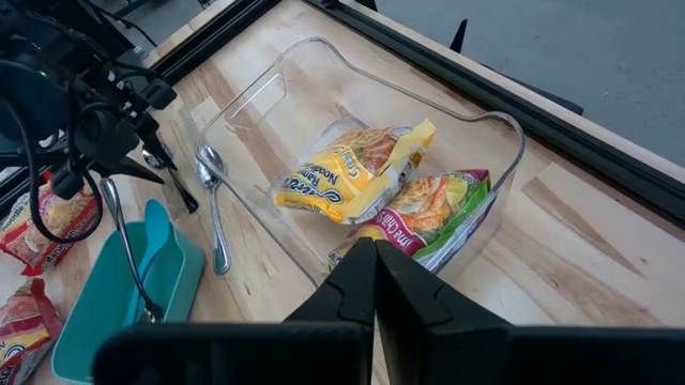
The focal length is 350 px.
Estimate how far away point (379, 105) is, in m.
0.417
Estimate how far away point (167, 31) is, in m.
2.756
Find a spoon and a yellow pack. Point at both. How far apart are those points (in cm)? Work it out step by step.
Spoon: pixel (208, 178), depth: about 44.8 cm
Yellow pack: pixel (346, 183), depth: about 27.4 cm
Difference across the image: about 17.7 cm
Depth difference = 44.8 - 27.4 = 17.4 cm
Total distance = sqrt(difference across the image^2 + depth difference^2) = sqrt(17.7^2 + 17.4^2) = 24.8 cm
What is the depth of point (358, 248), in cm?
9.4
